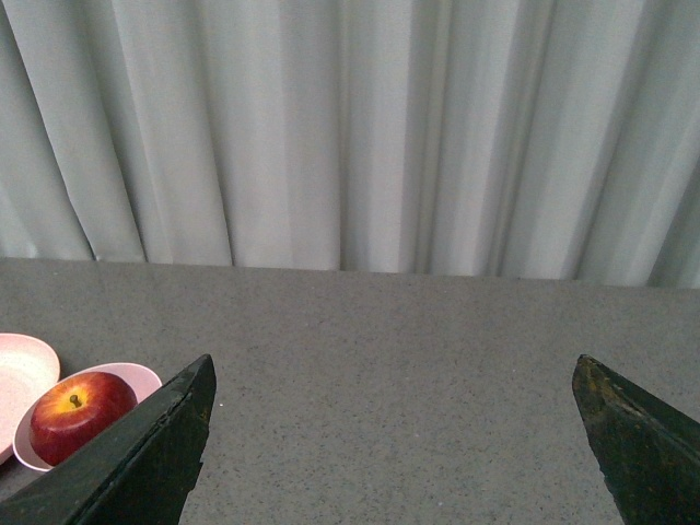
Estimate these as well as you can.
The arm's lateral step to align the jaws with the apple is 22.5 cm to the left.
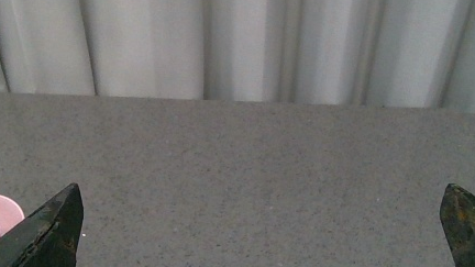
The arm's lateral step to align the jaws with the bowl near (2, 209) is 22.5 cm to the left.
